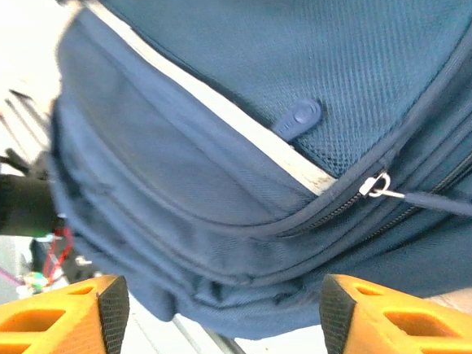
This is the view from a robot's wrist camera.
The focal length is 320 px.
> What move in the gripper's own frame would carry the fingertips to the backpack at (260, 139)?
1.5 centimeters to the right, 2.5 centimeters up and 6.7 centimeters forward
